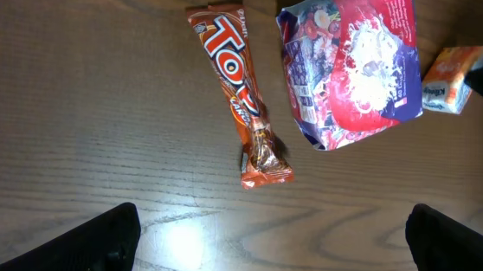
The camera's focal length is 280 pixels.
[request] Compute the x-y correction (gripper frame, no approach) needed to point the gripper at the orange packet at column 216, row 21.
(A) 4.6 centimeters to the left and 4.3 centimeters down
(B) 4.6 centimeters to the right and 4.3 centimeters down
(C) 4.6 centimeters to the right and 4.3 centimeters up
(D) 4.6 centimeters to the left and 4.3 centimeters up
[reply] D
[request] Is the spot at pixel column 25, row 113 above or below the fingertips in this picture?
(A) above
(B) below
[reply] A
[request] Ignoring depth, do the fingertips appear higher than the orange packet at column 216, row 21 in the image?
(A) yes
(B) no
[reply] B
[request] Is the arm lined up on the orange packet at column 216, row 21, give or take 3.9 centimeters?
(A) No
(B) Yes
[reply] A
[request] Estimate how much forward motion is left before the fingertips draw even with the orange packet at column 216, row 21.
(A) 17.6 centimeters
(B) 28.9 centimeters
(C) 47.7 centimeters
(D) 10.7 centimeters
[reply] A
